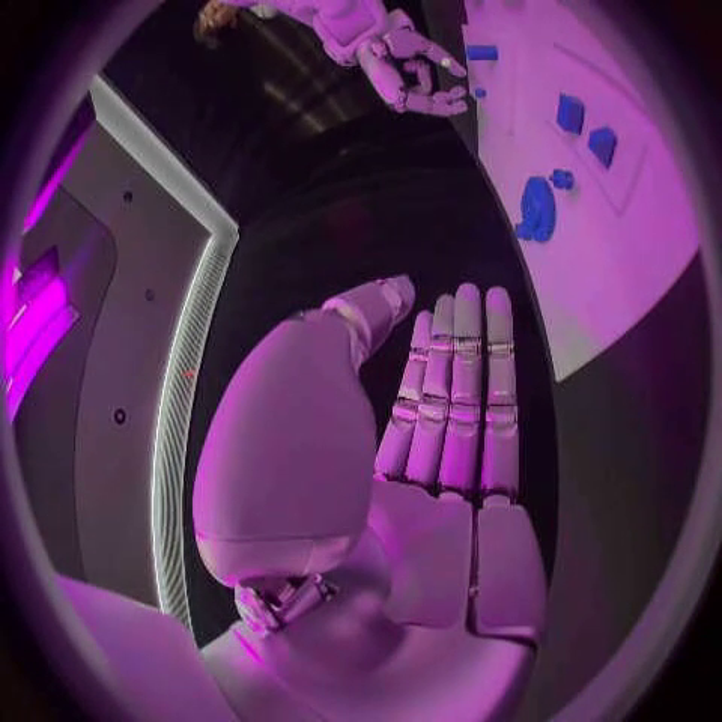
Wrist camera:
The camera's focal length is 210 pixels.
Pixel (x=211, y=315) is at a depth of 1.219m.
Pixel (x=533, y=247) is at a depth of 0.202m.
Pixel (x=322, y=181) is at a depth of 1.060m.
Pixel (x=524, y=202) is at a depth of 0.170m.
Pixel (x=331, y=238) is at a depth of 0.893m.
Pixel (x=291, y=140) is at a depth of 0.874m.
